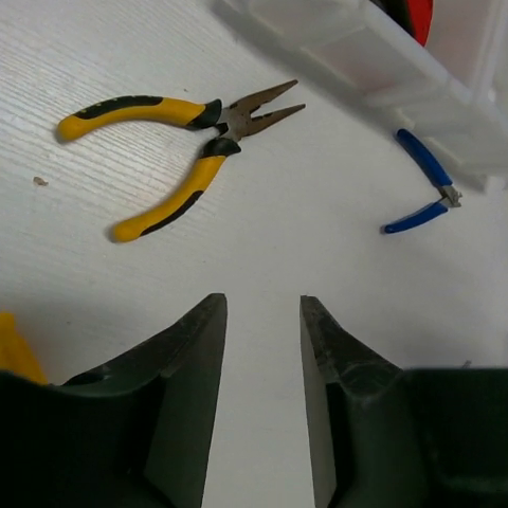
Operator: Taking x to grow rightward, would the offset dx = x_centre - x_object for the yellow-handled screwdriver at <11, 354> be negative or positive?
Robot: Positive.
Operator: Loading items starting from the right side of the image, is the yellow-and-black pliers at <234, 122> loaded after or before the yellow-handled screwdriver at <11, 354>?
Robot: Before.
